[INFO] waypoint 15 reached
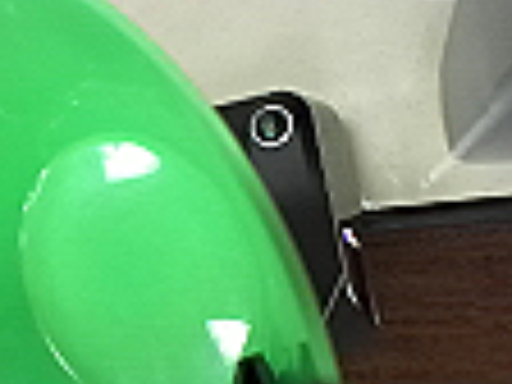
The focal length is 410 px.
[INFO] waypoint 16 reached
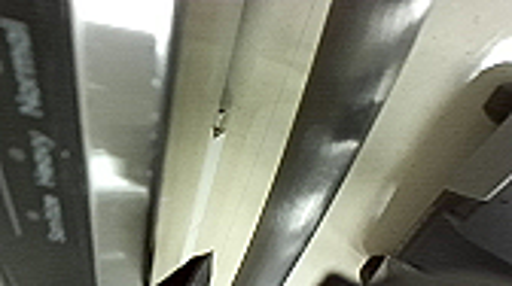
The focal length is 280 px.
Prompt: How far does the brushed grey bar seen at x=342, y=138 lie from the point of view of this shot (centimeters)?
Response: 13.5 centimeters

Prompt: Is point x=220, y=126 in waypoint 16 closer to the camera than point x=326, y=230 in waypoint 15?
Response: No

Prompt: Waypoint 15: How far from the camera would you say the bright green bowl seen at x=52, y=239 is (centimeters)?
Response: 17.8 centimeters

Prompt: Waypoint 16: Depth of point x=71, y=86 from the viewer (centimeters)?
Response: 9.5 centimeters

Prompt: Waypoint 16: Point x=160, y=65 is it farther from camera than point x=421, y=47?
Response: No

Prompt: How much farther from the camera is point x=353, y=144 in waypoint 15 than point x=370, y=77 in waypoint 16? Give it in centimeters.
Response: 68.1 centimeters

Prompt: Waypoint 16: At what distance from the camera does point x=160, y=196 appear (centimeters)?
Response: 13.3 centimeters

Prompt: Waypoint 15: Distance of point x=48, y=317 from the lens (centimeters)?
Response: 17.9 centimeters

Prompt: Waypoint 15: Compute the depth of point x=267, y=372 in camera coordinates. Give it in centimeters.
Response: 11.8 centimeters

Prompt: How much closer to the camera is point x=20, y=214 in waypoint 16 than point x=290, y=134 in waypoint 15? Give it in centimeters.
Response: 45.0 centimeters

